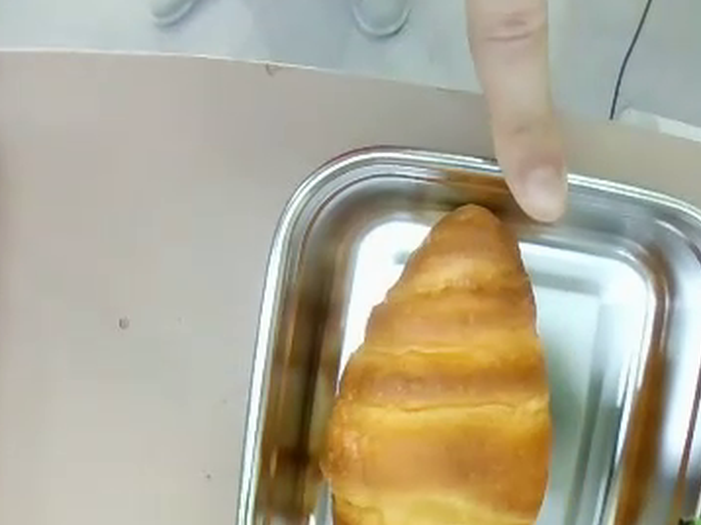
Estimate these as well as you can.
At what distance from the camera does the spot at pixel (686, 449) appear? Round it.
Depth: 18cm.

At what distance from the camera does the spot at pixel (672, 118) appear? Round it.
Depth: 106cm.

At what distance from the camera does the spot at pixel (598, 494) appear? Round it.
Depth: 22cm.

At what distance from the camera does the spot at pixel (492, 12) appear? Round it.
Depth: 15cm.

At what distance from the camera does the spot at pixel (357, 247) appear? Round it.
Depth: 23cm.

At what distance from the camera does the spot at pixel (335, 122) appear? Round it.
Depth: 23cm.

